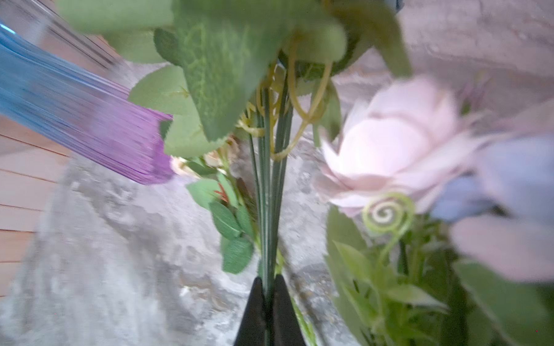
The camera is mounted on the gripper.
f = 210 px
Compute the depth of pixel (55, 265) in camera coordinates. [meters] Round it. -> approximately 0.35 meters
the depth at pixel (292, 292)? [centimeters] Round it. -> approximately 18 centimeters
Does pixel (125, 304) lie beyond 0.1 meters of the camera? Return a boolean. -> true
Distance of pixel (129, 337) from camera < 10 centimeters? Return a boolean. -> false
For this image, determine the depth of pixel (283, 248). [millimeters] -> approximately 198 millimeters
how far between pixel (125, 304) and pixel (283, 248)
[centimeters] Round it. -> approximately 23 centimeters
